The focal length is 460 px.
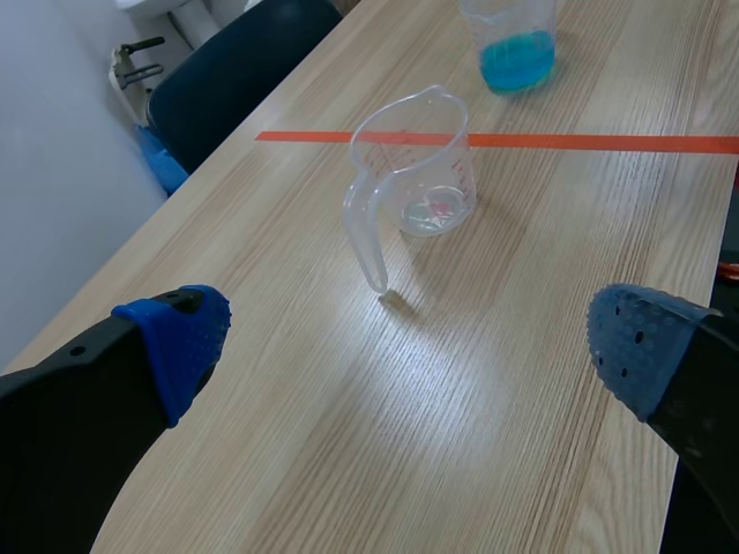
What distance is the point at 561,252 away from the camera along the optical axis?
1.080 ft

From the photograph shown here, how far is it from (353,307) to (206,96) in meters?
0.540

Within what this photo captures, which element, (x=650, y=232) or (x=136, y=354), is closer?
(x=136, y=354)

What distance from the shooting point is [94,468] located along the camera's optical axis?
7.4 cm

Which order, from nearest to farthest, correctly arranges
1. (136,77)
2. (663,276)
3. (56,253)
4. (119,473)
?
(119,473), (663,276), (56,253), (136,77)

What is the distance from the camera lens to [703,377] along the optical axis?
7.7 cm

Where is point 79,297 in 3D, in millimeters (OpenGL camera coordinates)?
(-349, -13, -534)

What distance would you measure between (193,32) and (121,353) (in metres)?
2.761

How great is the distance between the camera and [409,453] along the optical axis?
0.279 m

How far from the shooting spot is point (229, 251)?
483mm

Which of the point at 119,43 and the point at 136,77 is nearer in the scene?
the point at 136,77

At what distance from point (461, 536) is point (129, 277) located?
1.491ft

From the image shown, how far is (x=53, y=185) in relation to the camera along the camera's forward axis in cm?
119.3

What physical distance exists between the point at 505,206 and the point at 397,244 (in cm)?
9.5

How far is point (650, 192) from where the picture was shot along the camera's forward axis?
1.091ft

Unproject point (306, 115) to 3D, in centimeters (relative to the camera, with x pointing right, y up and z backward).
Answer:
(-9.1, 23.3, -61.6)

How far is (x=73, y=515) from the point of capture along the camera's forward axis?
0.069 m
